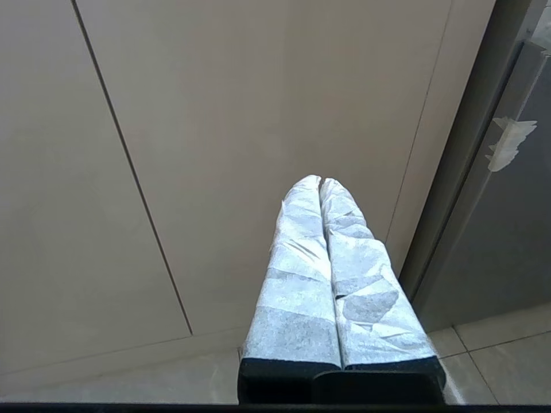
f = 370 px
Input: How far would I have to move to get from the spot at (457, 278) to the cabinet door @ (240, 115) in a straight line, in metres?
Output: 0.638
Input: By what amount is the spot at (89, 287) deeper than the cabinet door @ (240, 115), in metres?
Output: 0.205
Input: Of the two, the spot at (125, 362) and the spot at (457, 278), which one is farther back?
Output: spot at (125, 362)
